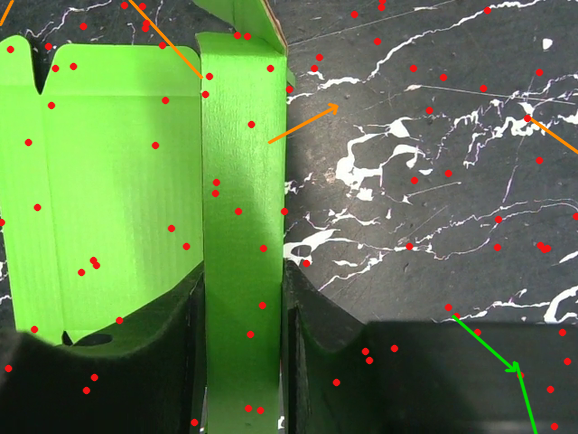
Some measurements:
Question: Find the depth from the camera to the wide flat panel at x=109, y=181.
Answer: 18.0 cm

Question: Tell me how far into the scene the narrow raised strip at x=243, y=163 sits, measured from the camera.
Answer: 10.6 cm

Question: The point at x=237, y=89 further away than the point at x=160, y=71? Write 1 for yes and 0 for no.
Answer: 0

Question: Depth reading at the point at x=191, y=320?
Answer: 9.6 cm

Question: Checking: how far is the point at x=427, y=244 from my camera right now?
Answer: 19.8 cm

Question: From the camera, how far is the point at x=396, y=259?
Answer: 19.9 cm

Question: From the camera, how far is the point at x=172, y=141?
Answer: 18.0 cm

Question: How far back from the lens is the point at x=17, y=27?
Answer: 17.3 cm

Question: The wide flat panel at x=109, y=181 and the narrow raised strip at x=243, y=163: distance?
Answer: 10.4 cm

